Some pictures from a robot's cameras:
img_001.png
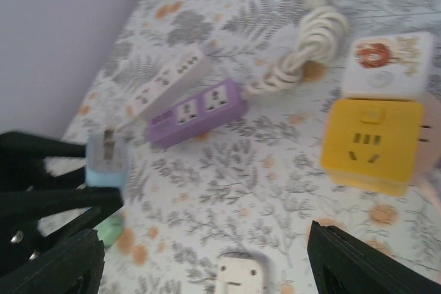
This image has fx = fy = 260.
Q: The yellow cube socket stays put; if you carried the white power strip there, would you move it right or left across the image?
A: Right
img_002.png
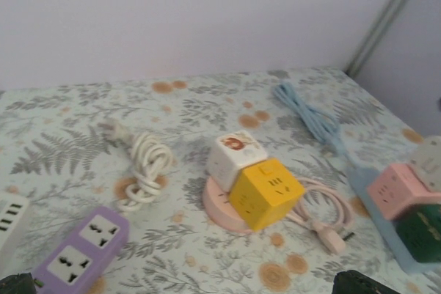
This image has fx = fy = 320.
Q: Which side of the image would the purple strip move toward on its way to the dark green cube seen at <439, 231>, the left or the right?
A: Right
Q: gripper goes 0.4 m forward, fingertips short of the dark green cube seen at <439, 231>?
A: No
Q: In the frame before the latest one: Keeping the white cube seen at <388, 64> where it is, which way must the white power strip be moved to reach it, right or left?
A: Right
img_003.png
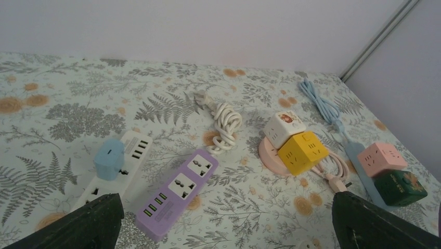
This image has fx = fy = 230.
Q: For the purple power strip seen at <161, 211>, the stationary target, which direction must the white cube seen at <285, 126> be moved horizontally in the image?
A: Left
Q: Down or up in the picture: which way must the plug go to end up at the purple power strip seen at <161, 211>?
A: Down
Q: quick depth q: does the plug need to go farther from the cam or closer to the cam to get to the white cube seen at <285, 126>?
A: Farther
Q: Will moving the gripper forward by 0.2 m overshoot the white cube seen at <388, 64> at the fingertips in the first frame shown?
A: Yes
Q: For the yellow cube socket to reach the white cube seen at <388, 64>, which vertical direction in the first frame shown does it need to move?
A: Up
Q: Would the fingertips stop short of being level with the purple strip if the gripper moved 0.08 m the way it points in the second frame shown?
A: Yes
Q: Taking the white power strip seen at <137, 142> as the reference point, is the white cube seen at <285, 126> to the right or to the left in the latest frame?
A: Right
